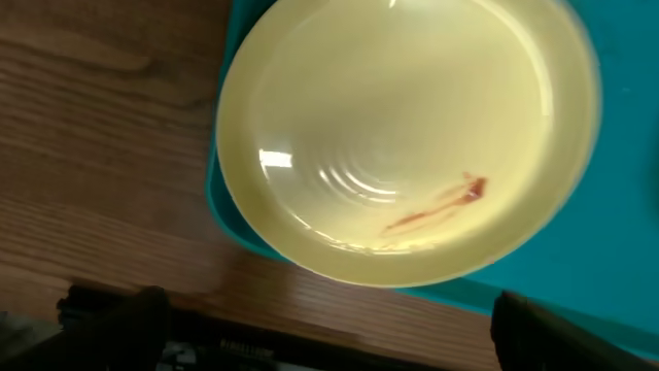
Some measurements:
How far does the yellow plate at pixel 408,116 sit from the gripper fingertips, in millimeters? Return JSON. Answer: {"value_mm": 116}
